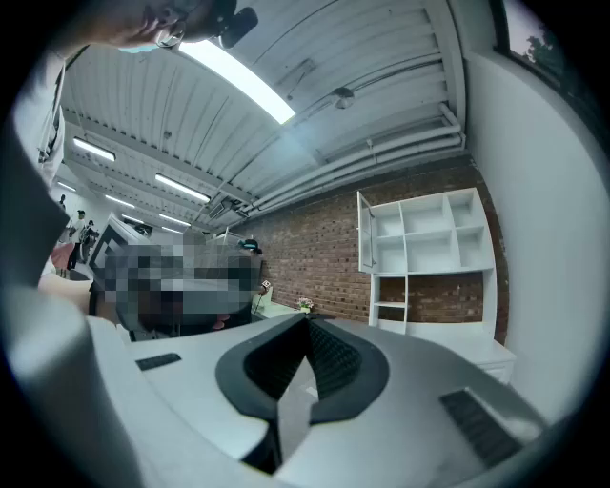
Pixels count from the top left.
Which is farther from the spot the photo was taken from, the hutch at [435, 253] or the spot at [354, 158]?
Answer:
spot at [354, 158]
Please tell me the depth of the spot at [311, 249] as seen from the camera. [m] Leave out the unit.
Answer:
2.08
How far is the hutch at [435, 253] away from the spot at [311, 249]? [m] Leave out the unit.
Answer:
1.51
